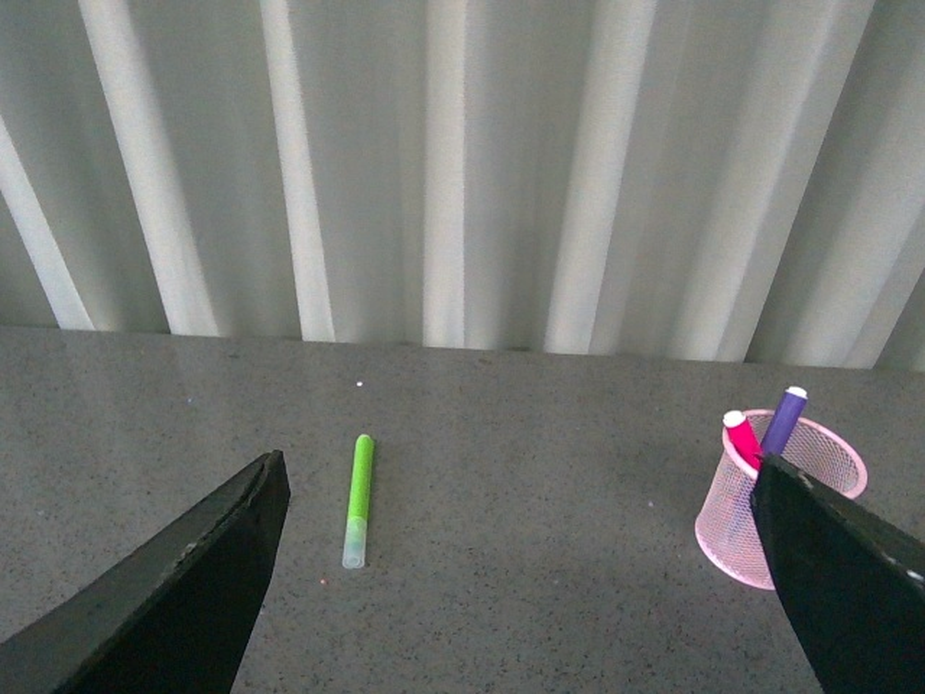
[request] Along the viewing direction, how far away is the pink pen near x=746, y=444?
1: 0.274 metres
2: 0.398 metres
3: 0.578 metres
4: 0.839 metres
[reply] 2
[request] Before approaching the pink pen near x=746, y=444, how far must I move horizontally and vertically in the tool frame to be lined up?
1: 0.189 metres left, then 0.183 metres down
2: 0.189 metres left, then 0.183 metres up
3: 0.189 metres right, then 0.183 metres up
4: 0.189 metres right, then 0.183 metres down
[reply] 4
